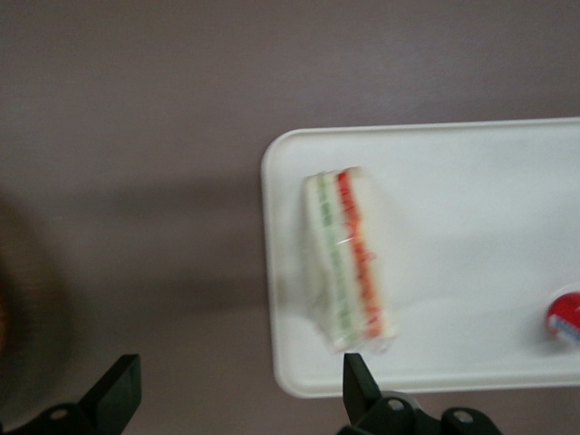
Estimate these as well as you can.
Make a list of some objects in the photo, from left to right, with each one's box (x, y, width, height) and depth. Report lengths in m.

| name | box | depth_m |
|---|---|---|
| brown round basket | [0, 200, 72, 227] | 0.346 |
| white tray | [263, 118, 317, 279] | 0.325 |
| wrapped sandwich | [304, 168, 91, 183] | 0.253 |

